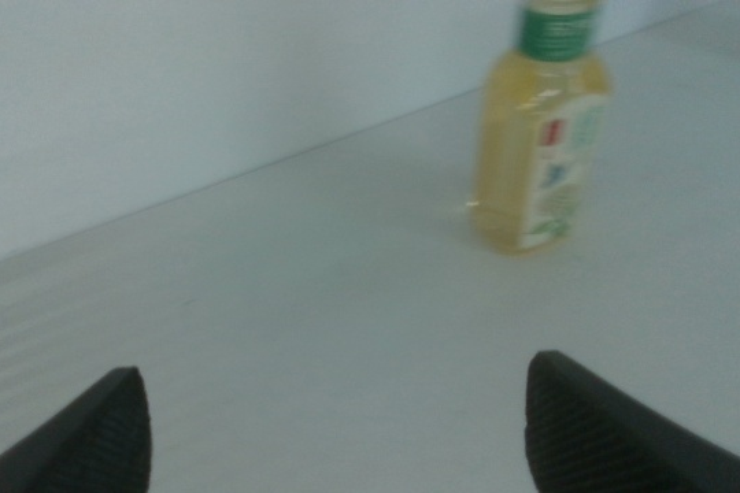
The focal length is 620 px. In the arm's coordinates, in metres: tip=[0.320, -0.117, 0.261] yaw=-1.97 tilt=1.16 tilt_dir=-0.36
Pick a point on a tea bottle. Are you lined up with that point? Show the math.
Tea bottle: pixel (544, 137)
Spot straight below the gripper: below the image
Gap right in the image ≈ 0.114 m
Gap up in the image ≈ 0.235 m
Image right, in the arm's axes = (cos(yaw), sin(yaw)) = (cos(-1.97), sin(-1.97)) = (-0.389, -0.921)
Image up, in the arm's axes = (-sin(yaw), cos(yaw)) = (0.921, -0.389)
Move = gap right × image right + gap up × image up = 0.114 × (-0.389, -0.921) + 0.235 × (0.921, -0.389) = (0.172, -0.196) m
Goal = tip + move = (0.320, -0.117) + (0.172, -0.196) = (0.492, -0.313) m
Distance to move = √(0.172² + (-0.196)²) = 0.261 m
Lined up (within 0.02 m)? 0.261 ≥ 0.02, so no
